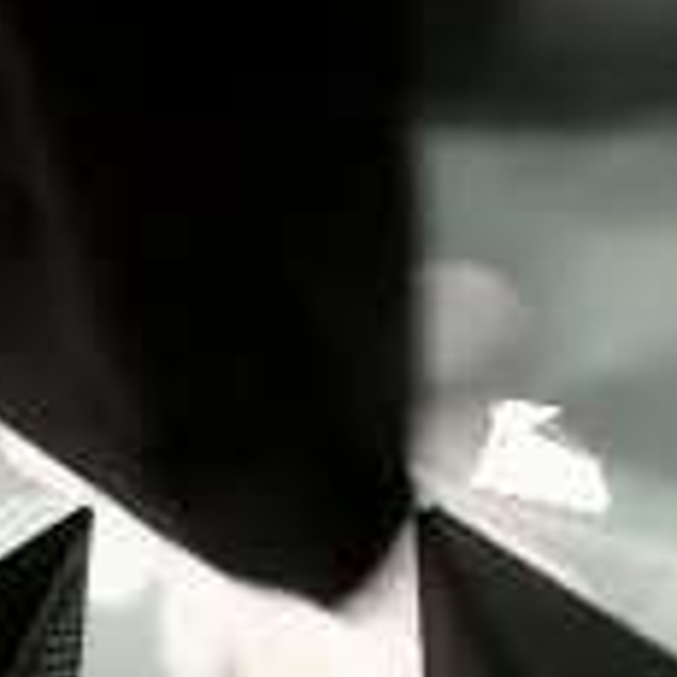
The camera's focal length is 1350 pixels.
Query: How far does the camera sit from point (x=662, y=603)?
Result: 17.7 cm.
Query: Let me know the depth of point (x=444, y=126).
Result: 16.3 cm.
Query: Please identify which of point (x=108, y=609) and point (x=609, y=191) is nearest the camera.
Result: Point (x=609, y=191).
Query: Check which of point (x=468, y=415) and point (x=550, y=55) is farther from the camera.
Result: Point (x=468, y=415).
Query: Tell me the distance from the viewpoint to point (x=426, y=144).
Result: 16.6 cm.
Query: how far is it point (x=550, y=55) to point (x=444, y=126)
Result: 1.8 cm.
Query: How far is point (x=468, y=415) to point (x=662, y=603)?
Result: 3.4 cm.
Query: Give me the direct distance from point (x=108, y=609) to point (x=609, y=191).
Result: 16.3 cm.
